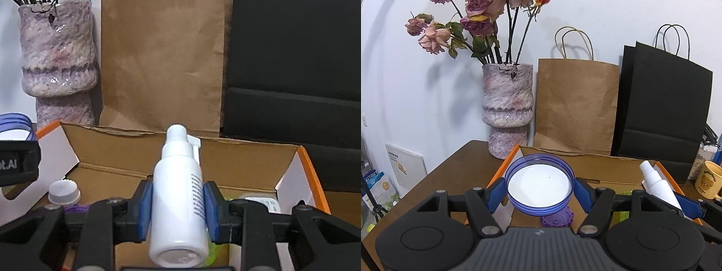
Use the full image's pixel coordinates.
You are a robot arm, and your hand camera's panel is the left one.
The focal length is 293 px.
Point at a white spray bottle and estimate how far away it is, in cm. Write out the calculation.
Location: (178, 200)
Opposite edges: (152, 195), (203, 198)
Size in the image = √((203 − 152)² + (198 − 195)²) = 51 px
Physical size ≈ 2.3 cm
Distance from the camera = focal length × physical size ÷ size in the image = 293 × 2.3 ÷ 51 = 13.2 cm
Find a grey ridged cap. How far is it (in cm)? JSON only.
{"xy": [64, 191], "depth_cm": 32.0}
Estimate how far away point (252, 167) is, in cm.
35.0
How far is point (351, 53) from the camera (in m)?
0.304
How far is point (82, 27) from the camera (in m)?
0.417
